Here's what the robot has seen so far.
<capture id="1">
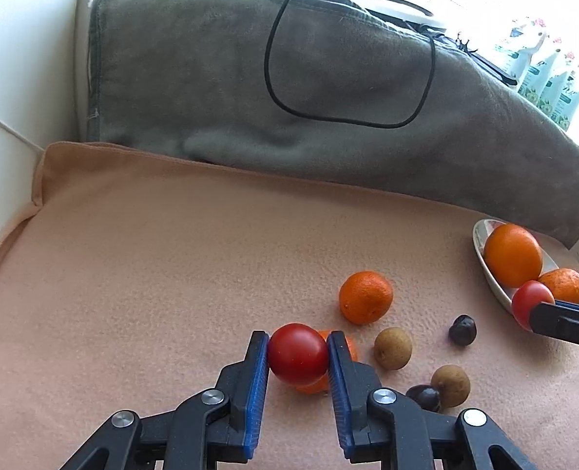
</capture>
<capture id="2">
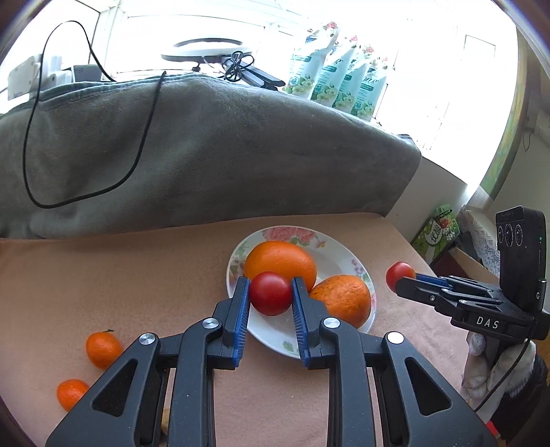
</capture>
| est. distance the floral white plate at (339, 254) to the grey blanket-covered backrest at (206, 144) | 22 cm. |
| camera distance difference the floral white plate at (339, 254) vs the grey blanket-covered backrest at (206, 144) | 9 cm. |
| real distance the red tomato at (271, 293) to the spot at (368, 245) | 30 cm. |
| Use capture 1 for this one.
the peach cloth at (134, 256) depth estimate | 20 cm. |
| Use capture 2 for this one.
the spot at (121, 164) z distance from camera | 17 cm. |
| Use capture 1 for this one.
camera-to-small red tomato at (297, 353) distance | 10 cm. |
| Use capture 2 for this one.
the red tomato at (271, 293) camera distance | 10 cm. |
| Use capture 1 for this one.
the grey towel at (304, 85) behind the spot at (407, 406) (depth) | 18 cm. |
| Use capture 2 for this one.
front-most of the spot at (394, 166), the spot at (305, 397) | The spot at (305, 397). |
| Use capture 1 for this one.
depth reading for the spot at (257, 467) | 11 cm. |
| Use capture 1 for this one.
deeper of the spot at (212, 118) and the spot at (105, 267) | The spot at (212, 118). |
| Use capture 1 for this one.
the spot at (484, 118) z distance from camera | 26 cm. |
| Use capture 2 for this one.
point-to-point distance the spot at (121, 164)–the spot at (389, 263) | 42 cm. |
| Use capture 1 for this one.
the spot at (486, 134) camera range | 27 cm. |
